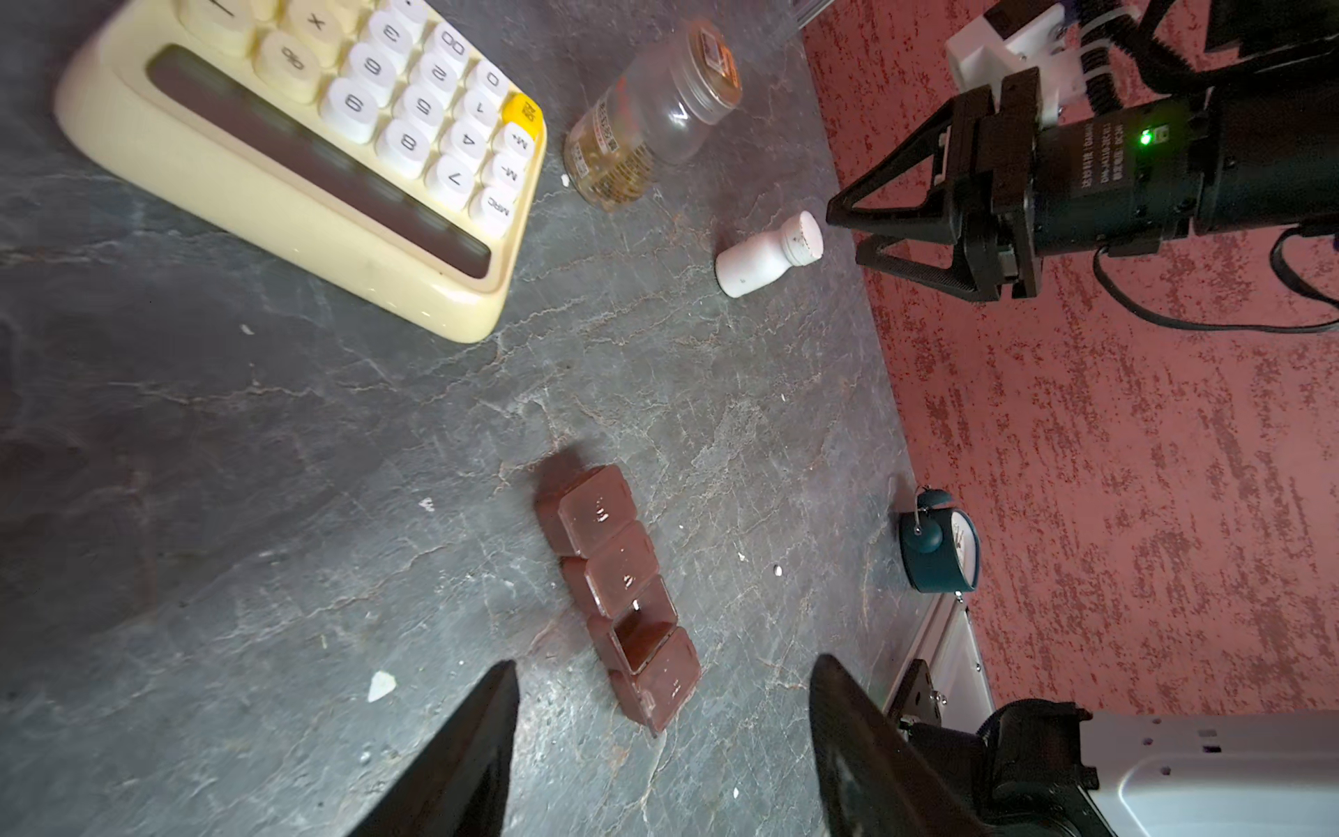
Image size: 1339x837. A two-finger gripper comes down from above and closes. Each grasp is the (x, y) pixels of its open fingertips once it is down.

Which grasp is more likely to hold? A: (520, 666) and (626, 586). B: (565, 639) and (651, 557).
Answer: B

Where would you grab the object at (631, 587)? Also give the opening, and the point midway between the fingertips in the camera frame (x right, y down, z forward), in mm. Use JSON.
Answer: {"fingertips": [[548, 647], [659, 544]], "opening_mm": 79, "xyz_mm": [-27, 80, 234]}

